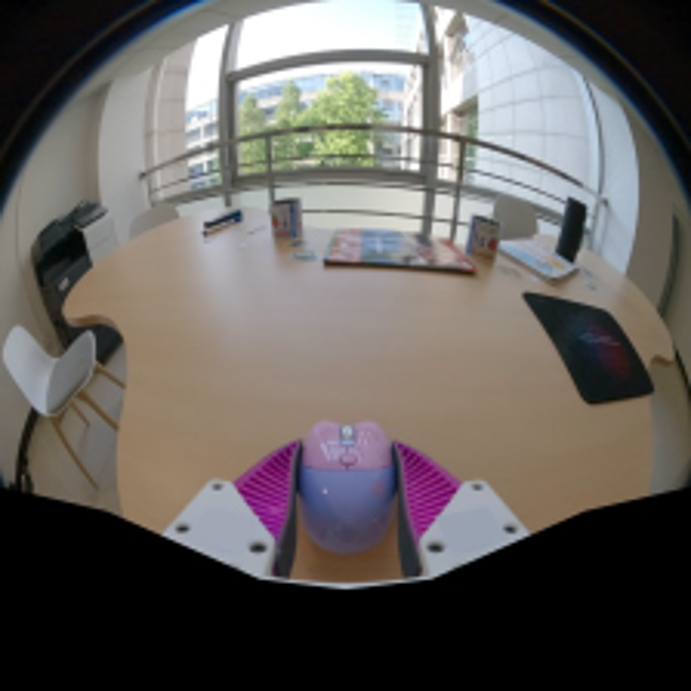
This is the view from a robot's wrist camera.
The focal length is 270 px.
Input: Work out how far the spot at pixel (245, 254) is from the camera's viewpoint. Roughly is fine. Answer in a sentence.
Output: The spot at pixel (245, 254) has a depth from the camera of 51 cm.
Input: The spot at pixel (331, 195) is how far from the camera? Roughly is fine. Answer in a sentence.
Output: From the lens, the spot at pixel (331, 195) is about 169 cm away.
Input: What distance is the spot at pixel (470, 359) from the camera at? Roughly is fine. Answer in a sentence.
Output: From the lens, the spot at pixel (470, 359) is about 28 cm away.
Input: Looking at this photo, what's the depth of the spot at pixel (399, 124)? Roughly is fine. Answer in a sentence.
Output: The depth of the spot at pixel (399, 124) is 131 cm.
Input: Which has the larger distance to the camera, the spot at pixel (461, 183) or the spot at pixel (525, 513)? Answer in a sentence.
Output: Comparing how far the spot at pixel (461, 183) and the spot at pixel (525, 513) are from the camera, the farther is the spot at pixel (461, 183).
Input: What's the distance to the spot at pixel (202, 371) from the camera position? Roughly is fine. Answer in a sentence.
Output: Judging by eye, the spot at pixel (202, 371) is 26 cm from the camera.
